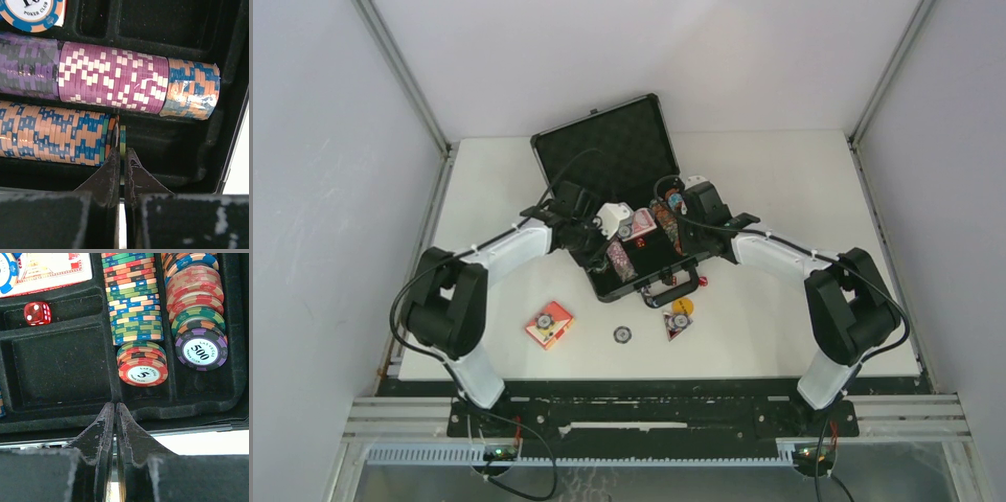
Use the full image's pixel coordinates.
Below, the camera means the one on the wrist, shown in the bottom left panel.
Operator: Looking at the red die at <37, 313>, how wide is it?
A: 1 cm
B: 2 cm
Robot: B
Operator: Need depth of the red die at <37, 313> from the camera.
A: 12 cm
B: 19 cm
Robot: B
